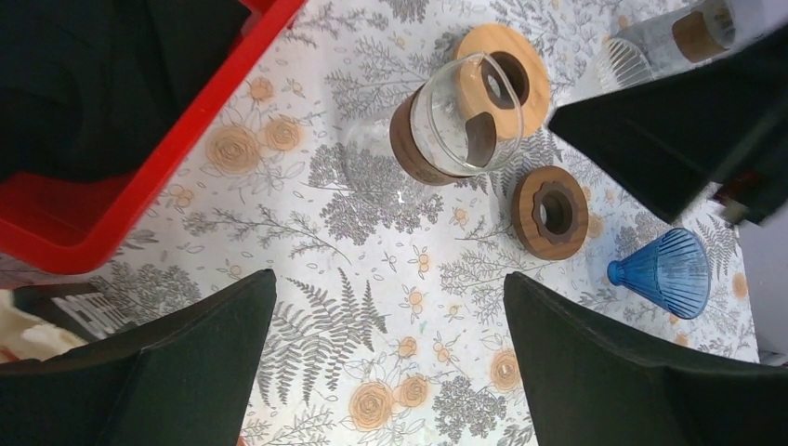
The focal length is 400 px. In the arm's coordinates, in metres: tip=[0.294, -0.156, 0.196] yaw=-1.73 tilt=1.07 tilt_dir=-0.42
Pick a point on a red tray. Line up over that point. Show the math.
Red tray: at (67, 220)
Going straight down, the gripper lands at: (288, 279)
Offset right in the image ~ -0.145 m
Offset up in the image ~ 0.037 m
Image right, in the arm's axes = (cos(yaw), sin(yaw)) = (cos(-1.73), sin(-1.73)) = (-0.159, -0.987)
Image up, in the arm's axes = (-sin(yaw), cos(yaw)) = (0.987, -0.159)
Move = offset right * image right + offset up * image up = -0.145 * (-0.159, -0.987) + 0.037 * (0.987, -0.159) = (0.060, 0.137) m
Goal = tip + move = (0.294, -0.156) + (0.060, 0.137) = (0.354, -0.019) m
Length of the move = sqrt(0.060**2 + 0.137**2) = 0.150 m
Lined up before the move (within 0.02 m)? 0.150 >= 0.02, so no
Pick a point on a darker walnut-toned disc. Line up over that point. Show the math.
Darker walnut-toned disc: at (548, 206)
Going straight down, the gripper lands at: (288, 279)
Offset right in the image ~ 0.277 m
Offset up in the image ~ 0.082 m
Image right, in the arm's axes = (cos(yaw), sin(yaw)) = (cos(-1.73), sin(-1.73)) = (-0.159, -0.987)
Image up, in the arm's axes = (-sin(yaw), cos(yaw)) = (0.987, -0.159)
Move = offset right * image right + offset up * image up = 0.277 * (-0.159, -0.987) + 0.082 * (0.987, -0.159) = (0.037, -0.286) m
Goal = tip + move = (0.294, -0.156) + (0.037, -0.286) = (0.331, -0.442) m
Length of the move = sqrt(0.037**2 + (-0.286)**2) = 0.288 m
Lined up before the move (within 0.02 m)? 0.288 >= 0.02, so no
